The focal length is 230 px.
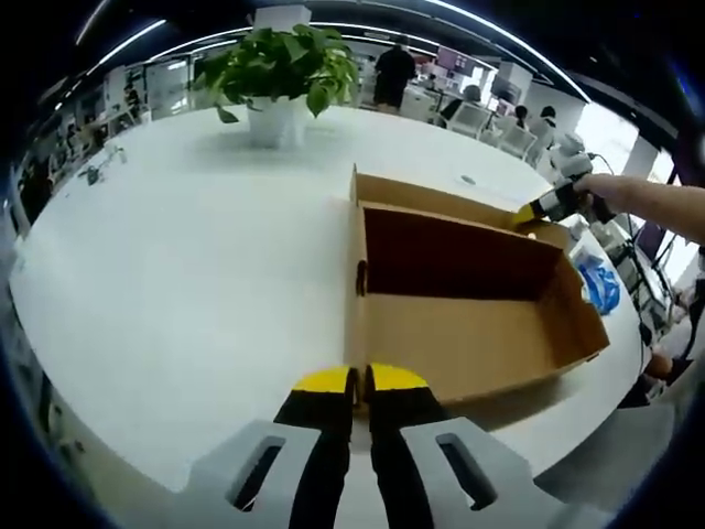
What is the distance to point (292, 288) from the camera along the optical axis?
0.233m

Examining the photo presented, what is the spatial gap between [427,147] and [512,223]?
16.10 inches

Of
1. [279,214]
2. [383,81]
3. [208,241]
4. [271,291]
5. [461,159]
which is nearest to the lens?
[271,291]

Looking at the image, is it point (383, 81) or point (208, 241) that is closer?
point (208, 241)

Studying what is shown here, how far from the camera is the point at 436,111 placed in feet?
7.978

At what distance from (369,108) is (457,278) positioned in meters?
2.987

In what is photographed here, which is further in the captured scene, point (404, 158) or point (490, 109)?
point (490, 109)

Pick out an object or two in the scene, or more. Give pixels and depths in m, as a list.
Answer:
- white pot (275,123): 0.422 m
- round white worktop (187,265): 0.224 m

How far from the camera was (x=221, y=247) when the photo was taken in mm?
252

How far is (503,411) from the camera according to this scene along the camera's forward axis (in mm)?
171

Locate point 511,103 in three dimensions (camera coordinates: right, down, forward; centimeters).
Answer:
(236.4, -249.9, 243.3)

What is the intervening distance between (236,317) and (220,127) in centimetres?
69.9

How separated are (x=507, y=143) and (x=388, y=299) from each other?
3.178 m

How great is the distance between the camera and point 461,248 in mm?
219

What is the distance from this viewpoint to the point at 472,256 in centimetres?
22.5

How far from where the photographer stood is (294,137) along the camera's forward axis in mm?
474

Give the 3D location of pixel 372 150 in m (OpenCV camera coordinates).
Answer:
(0.029, -0.275, 0.527)

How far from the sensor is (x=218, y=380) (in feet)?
0.508
